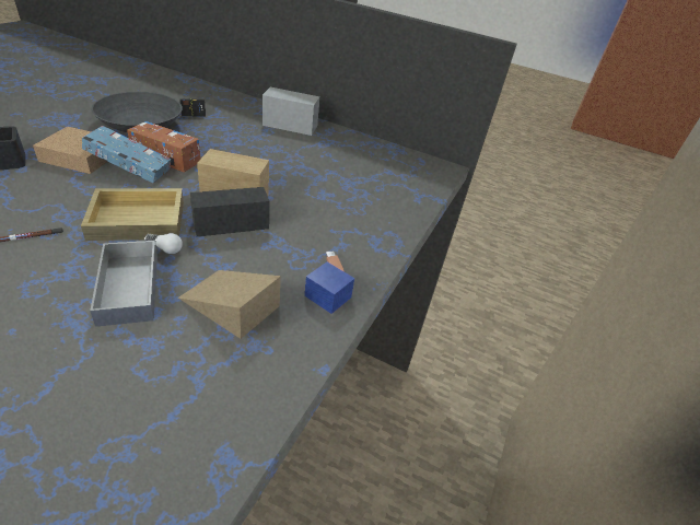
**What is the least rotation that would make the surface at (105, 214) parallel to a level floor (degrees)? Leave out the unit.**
0

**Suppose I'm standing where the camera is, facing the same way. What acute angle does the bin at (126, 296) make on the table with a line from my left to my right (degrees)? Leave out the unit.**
75

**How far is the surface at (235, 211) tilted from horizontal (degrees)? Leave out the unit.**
90

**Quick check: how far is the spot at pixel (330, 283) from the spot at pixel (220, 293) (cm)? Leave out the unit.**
14.0

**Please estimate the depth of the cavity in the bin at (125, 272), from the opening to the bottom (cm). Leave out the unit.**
2.5

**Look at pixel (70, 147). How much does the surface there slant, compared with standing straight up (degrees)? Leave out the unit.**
90

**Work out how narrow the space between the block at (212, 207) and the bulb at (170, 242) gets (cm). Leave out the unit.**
3.2

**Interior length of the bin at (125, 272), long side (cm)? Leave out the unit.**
12.1

